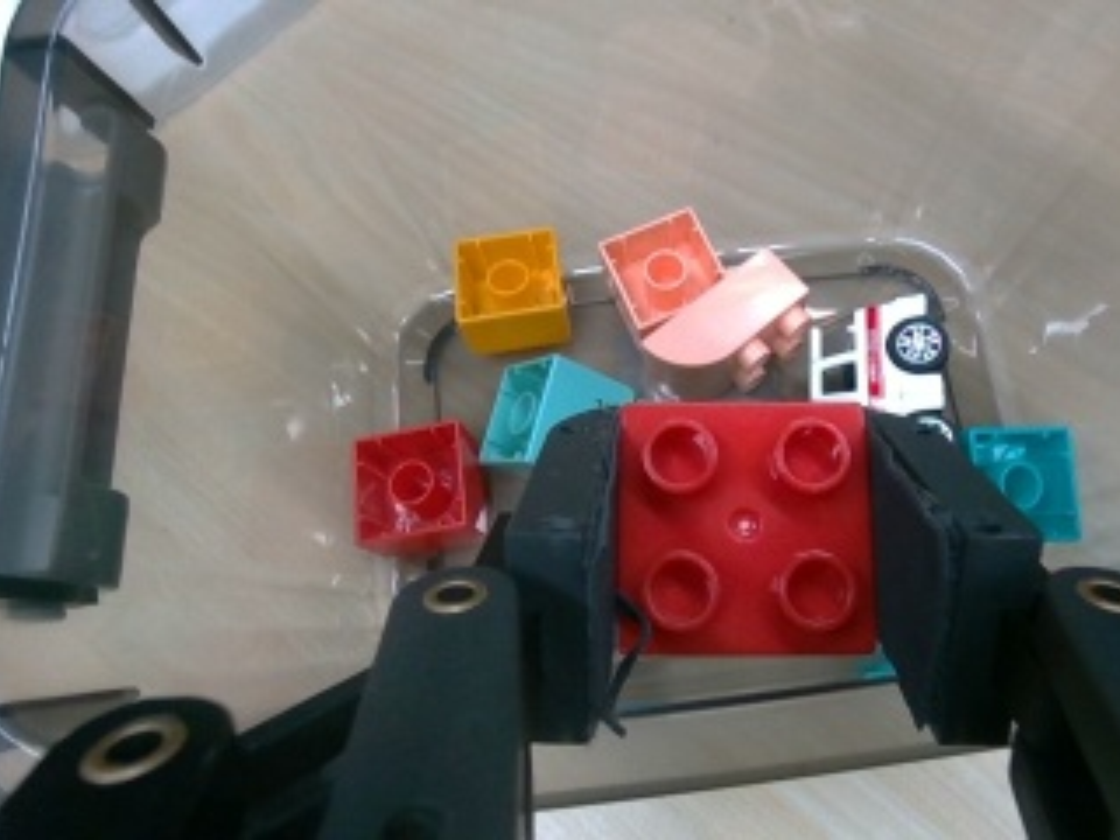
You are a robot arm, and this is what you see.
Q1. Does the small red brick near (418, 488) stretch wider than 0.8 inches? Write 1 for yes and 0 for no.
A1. 1

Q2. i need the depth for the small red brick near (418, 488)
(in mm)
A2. About 215 millimetres from the camera.

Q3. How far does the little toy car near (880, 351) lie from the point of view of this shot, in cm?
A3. It's roughly 20.8 centimetres from the lens.

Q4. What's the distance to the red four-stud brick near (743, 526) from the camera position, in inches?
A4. Roughly 3.7 inches.

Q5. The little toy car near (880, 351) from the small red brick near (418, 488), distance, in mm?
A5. Estimated: 134 millimetres.

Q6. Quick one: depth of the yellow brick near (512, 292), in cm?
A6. Close to 23.2 centimetres.

